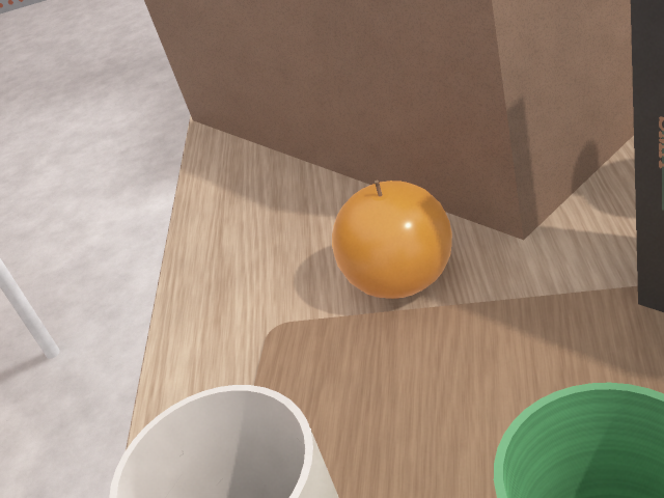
### Please tell me the depth of the spot at pixel <559, 492> as seen from the camera. Round it.
30 cm

### The spot at pixel <265, 461> and the spot at pixel <353, 430>: which is further from the camera?
the spot at pixel <353, 430>

### The spot at pixel <353, 430> to the spot at pixel <365, 367>, how far? Round it.
4 cm

### What's the camera depth reading for the spot at pixel <39, 487>? Round it.
133 cm

### The spot at pixel <365, 367> vs the spot at pixel <585, 192>: is the first one farther from the camera?
no

### How far apart are the spot at pixel <585, 192> and the spot at pixel <39, 487> in real space, point to point? Round it.
111 cm

### What's the distance to the spot at pixel <583, 437> from the camera position? Round it.
29 cm

